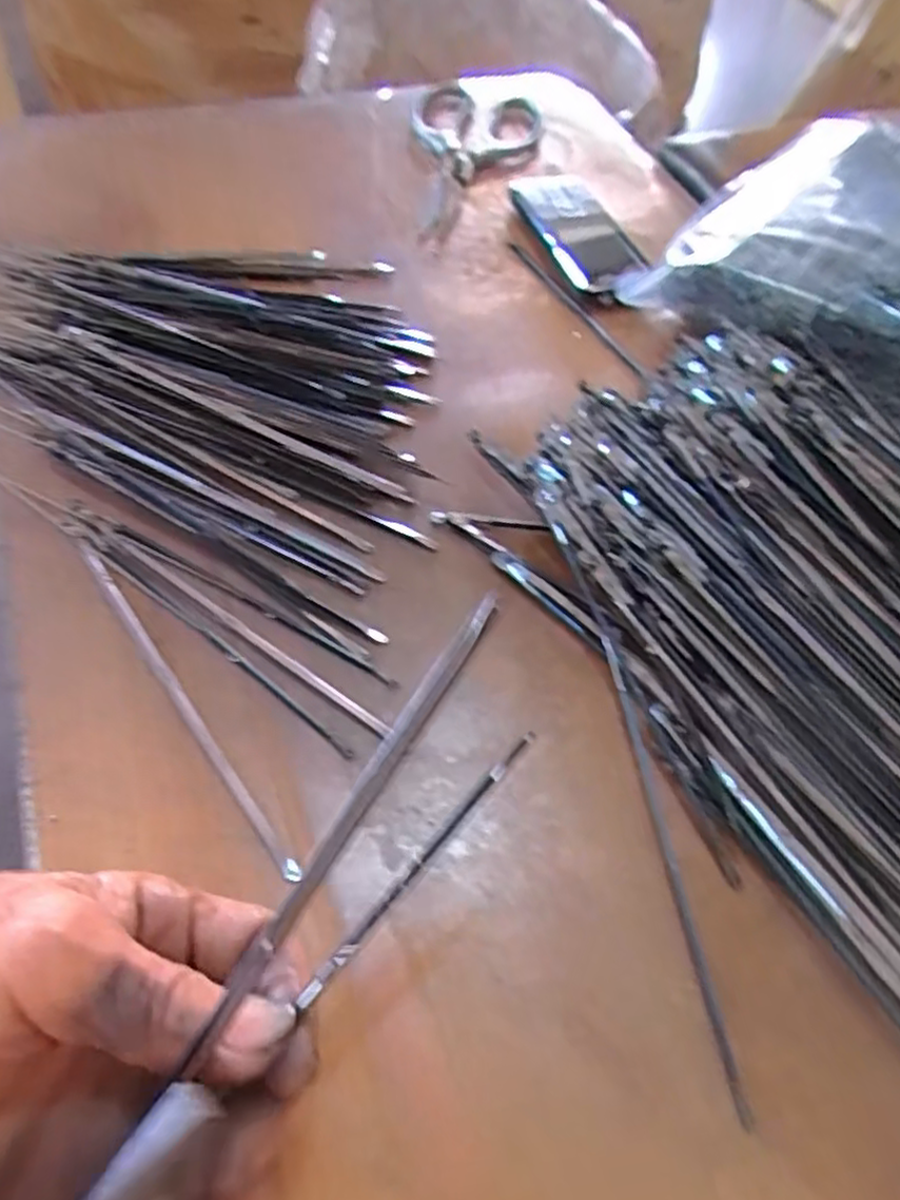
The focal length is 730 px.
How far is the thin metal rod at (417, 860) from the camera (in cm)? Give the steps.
Edges: (529, 733), (296, 1011)
Real size across the view ≈ 9.3 cm
Size in the image = √((529 - 296)² + (1011 - 733)²) = 363 px
Distance from the camera = focal length × real size / size in the image = 730 × 9.3 / 363 = 18.7 cm
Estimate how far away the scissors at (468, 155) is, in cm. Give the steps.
Edges: (441, 84), (441, 244)
Real size across the view ≈ 11.6 cm
Size in the image = 244 - 84 = 160 px
Distance from the camera = focal length × real size / size in the image = 730 × 11.6 / 160 = 52.9 cm
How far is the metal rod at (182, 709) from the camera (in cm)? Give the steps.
Edges: (78, 543), (296, 881)
Real size across the view ≈ 15.6 cm
Size in the image = √((296 - 78)² + (881 - 543)²) = 402 px
Distance from the camera = focal length × real size / size in the image = 730 × 15.6 / 402 = 28.3 cm
